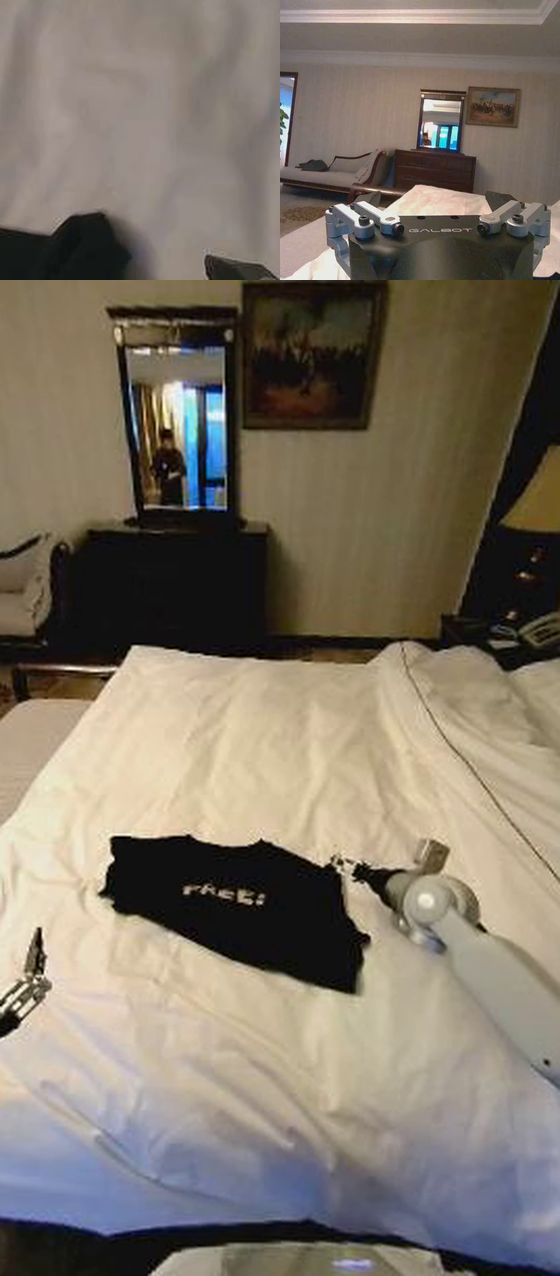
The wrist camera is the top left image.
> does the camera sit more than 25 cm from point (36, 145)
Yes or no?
Yes.
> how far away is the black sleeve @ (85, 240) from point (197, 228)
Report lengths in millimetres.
60 mm.
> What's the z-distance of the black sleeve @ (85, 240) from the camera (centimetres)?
28.5 cm.
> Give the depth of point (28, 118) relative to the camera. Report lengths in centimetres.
36.9 cm.
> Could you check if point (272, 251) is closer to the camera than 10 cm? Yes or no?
No.
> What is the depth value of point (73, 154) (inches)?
13.2 in.
